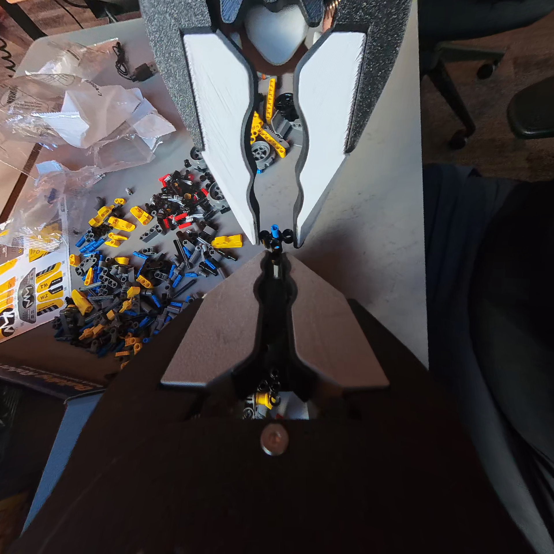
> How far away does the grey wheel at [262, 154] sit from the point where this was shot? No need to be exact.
Depth: 29 cm.
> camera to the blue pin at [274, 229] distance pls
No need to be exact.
Estimated at 16 cm.
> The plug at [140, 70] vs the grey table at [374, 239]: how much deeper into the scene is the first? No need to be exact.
It's 14 cm deeper.
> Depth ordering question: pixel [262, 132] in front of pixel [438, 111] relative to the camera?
yes
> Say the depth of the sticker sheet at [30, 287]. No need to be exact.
That's 31 cm.
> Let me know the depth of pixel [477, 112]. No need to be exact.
Somewhere near 99 cm.
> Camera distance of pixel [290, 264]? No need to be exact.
Roughly 12 cm.
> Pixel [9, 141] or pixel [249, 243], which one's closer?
Looks like pixel [249, 243].
